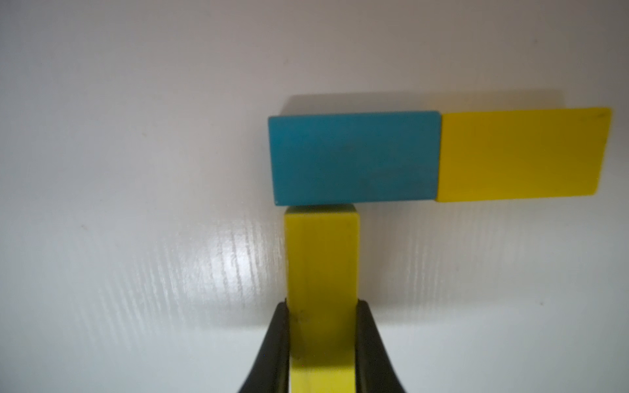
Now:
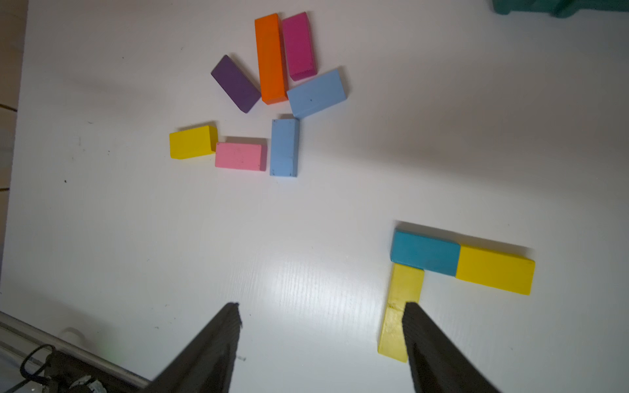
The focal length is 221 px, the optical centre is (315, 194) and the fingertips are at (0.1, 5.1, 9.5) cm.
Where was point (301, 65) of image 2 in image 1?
out of view
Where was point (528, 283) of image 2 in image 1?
[596, 166]
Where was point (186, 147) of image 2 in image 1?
out of view
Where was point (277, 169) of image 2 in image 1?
out of view
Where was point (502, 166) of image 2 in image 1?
out of view
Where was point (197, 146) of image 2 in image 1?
out of view
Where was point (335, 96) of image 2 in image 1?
out of view
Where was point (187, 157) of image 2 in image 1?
out of view
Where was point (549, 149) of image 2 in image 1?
out of view
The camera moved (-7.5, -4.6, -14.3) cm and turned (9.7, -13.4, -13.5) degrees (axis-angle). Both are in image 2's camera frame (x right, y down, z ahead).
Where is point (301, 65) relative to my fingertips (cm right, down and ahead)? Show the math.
Same point in image 1: out of view, so can't triangulate
Estimated depth ≈ 24.5 cm
Right of the camera ≈ -1.6 cm
Down from the camera ≈ -13.4 cm
Offset = (right, down, depth) - fingertips = (-1.6, -13.4, 24.5) - (0.1, 5.1, 9.5) = (-1.7, -18.5, 15.0) cm
Between the fingers? no
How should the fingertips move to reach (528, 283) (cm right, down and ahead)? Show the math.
Same point in image 1: (596, 166)
Lens distortion: small
Without the rotation = (596, 166) rotated by (-9.7, 13.4, 13.5) degrees = (798, 307)
Disparity in x = 798 - 528 = 270 px
Pixels from centre = 798 - 315 = 483 px
Depth = (focal length × move right - pixels from centre × move ahead) / disparity = (221 × (-7.5) - 483 × (-14.3)) / 270 = (-1657.5 - (-6906.9)) / 270 = 5249.4 / 270 = 19.4 cm
Right of the camera ≈ 18.7 cm
Down from the camera ≈ 7.4 cm
Offset = (right, down, depth) - fingertips = (18.7, 7.4, 19.4) - (0.1, 5.1, 9.5) = (18.6, 2.3, 9.9) cm
Between the fingers? no
